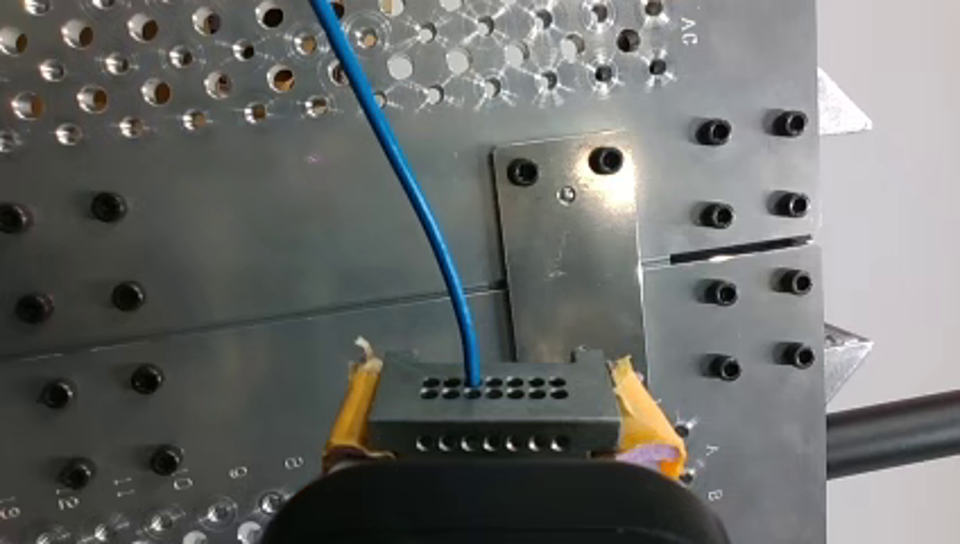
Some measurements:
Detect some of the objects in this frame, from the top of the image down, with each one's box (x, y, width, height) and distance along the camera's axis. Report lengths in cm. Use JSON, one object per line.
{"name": "black bolt", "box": [772, 111, 36, 27], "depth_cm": 24.9}
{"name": "black bolt", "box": [695, 118, 36, 29], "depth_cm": 25.0}
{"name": "black bolt", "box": [589, 147, 36, 28], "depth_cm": 24.0}
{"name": "black bolt", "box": [507, 159, 32, 27], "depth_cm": 24.0}
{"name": "black bolt", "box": [91, 193, 36, 29], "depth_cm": 22.6}
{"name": "black bolt", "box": [774, 193, 37, 25], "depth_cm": 25.6}
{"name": "black bolt", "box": [0, 202, 32, 31], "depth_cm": 22.3}
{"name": "black bolt", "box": [700, 202, 36, 27], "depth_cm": 25.6}
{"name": "rectangular metal plate", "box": [645, 245, 181, 299], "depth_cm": 27.7}
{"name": "black bolt", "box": [777, 270, 36, 27], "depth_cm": 26.4}
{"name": "black bolt", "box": [111, 281, 36, 32], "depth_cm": 23.3}
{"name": "black bolt", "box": [704, 281, 34, 25], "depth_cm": 26.2}
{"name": "black bolt", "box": [16, 292, 38, 32], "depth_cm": 22.9}
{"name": "black bolt", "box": [781, 342, 36, 27], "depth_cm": 26.6}
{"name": "black bolt", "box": [711, 356, 32, 25], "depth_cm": 26.7}
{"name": "black bolt", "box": [131, 365, 34, 29], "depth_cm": 23.9}
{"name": "black bolt", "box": [38, 379, 39, 31], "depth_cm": 23.6}
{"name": "black bolt", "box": [149, 444, 34, 32], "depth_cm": 24.6}
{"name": "black bolt", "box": [59, 458, 38, 32], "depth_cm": 24.2}

